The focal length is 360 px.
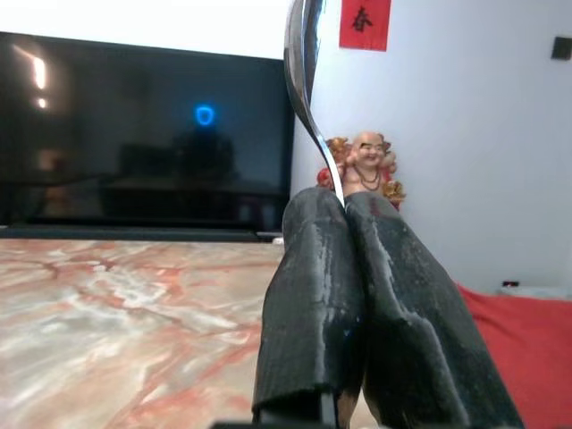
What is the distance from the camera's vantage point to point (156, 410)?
329 mm

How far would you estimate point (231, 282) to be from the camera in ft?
2.078

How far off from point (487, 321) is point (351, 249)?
796 mm

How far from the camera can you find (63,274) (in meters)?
0.624

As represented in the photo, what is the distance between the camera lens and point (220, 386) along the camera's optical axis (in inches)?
14.42

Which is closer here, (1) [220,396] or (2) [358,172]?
(1) [220,396]

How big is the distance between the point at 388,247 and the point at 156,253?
0.765 m

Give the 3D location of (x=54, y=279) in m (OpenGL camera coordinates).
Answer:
(-0.390, -0.111, -0.601)

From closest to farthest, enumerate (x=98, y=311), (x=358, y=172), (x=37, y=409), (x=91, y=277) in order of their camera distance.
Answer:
(x=37, y=409)
(x=98, y=311)
(x=91, y=277)
(x=358, y=172)

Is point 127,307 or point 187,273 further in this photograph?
point 187,273

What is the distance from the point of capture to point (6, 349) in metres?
0.406

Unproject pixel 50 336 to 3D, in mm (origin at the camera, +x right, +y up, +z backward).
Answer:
(-287, -150, -435)

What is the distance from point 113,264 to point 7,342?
26.6 cm

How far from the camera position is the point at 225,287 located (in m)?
0.610

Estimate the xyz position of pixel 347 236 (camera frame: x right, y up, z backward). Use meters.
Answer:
(0.013, -0.005, -0.075)

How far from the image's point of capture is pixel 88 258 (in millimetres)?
705

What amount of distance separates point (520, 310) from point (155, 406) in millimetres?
754

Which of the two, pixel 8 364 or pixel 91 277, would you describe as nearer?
pixel 8 364

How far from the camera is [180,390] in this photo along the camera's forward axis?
1.172 ft

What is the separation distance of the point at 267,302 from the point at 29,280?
26.78 inches

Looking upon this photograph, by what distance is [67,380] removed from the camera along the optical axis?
36.2 cm

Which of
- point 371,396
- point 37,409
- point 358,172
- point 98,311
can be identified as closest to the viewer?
point 371,396
